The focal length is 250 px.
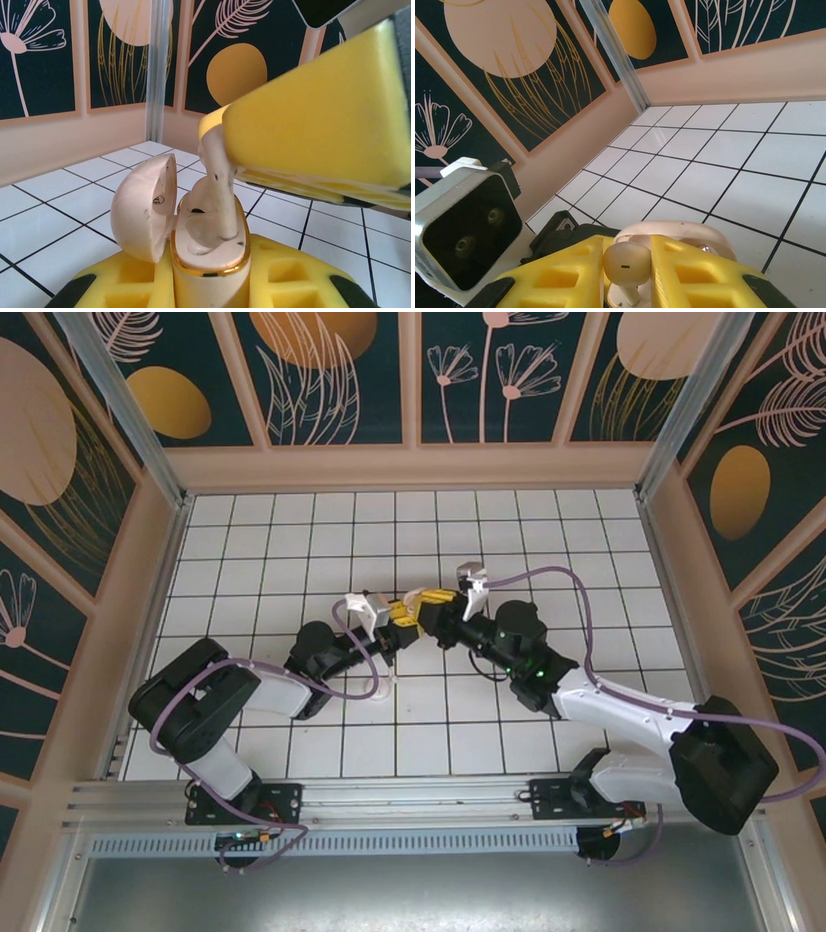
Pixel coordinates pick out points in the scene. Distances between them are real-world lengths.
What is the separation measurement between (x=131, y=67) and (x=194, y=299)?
73.9cm

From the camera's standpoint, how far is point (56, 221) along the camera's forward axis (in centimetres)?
38.9

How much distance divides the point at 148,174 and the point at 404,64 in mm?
63

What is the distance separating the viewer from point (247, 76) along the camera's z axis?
2.230 feet

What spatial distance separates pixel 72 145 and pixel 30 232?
11.59 inches

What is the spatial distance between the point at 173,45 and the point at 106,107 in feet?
0.91

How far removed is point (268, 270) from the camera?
0.219ft

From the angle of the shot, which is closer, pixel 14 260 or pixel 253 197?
pixel 14 260

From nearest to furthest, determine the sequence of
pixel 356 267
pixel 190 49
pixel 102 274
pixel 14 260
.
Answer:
pixel 102 274
pixel 14 260
pixel 356 267
pixel 190 49

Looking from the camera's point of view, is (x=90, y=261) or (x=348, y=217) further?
(x=348, y=217)

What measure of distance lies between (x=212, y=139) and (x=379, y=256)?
0.47 meters

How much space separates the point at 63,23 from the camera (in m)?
0.52

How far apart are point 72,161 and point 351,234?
62.6 cm

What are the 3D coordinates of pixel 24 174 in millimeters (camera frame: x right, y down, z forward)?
(-376, 41, 526)

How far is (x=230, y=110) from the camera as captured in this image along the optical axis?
0.06 metres

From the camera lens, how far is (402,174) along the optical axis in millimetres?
48

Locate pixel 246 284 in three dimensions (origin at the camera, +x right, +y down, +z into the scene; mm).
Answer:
(11, 33, 64)

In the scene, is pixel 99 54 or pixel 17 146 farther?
pixel 99 54

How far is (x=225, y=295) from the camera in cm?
6.2

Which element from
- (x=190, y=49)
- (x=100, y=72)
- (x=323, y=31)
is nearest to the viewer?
(x=323, y=31)

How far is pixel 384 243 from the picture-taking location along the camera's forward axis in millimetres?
440

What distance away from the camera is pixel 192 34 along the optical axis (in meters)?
0.72

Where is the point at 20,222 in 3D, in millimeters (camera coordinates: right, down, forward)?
(-274, 101, 376)
